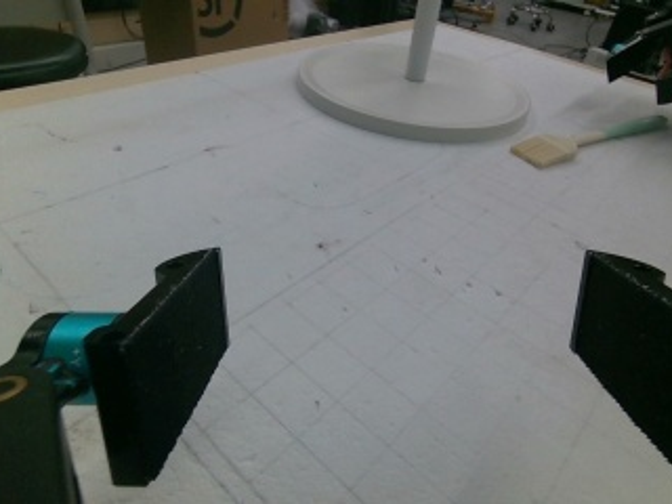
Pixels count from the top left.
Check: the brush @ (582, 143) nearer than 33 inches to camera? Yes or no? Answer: yes
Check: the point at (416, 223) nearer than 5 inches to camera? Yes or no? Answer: no
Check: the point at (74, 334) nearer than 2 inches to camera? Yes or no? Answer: no
